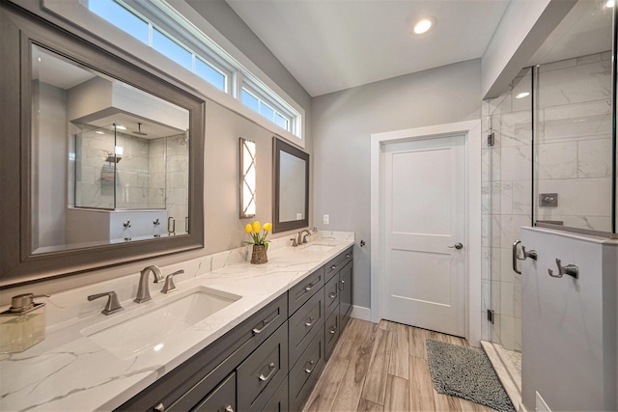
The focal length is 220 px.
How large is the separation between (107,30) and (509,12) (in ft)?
8.02

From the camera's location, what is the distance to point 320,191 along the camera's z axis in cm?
280

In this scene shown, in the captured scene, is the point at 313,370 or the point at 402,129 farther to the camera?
the point at 402,129

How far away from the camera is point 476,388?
1581 millimetres

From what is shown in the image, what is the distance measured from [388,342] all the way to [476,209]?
1550mm

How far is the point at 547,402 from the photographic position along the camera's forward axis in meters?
1.12

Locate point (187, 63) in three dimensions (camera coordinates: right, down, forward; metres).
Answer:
(-0.78, -0.92, 1.39)

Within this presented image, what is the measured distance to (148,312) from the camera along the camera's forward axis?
973mm

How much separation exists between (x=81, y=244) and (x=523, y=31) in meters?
2.62

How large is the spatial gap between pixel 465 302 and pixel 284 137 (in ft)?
8.21

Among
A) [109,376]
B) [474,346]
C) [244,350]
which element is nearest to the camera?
[109,376]

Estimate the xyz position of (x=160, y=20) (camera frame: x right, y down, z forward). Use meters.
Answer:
(-0.85, -1.06, 1.25)

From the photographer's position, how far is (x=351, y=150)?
264 cm

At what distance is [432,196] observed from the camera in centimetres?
234

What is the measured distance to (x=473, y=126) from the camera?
210cm

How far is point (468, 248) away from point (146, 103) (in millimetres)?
2809

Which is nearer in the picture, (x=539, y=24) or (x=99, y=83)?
(x=99, y=83)

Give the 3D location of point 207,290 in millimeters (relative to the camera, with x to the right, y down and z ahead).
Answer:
(-552, 460, 1175)

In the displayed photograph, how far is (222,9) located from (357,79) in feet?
4.93

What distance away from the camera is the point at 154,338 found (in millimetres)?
961

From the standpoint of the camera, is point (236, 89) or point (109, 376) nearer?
point (109, 376)

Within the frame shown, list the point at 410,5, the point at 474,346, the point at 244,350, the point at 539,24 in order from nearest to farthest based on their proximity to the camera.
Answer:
the point at 244,350 → the point at 539,24 → the point at 410,5 → the point at 474,346

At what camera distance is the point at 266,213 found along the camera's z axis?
2.04 meters
